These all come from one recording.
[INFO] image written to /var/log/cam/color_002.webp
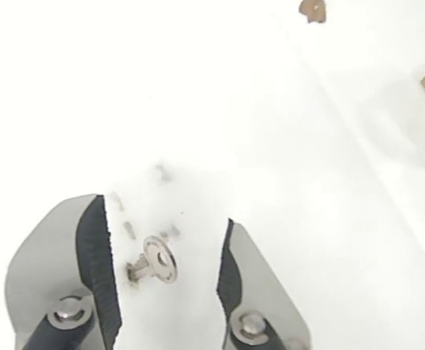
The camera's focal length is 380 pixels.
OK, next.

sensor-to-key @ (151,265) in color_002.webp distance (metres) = 0.160
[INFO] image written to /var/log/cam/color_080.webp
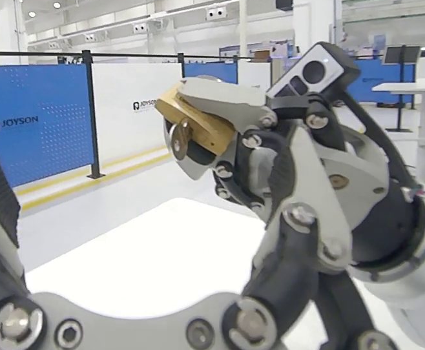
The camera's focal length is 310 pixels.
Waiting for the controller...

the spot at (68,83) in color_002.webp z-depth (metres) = 0.183
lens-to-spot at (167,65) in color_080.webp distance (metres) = 3.276
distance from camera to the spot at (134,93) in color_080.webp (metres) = 2.974
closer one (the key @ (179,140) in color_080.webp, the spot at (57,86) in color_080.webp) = key @ (179,140) in color_080.webp
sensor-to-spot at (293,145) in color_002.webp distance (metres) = 0.169
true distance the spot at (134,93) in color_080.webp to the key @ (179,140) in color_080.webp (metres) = 2.972
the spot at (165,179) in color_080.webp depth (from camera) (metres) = 2.761
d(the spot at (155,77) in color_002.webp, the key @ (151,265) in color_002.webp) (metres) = 0.086
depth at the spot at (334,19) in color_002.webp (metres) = 0.181
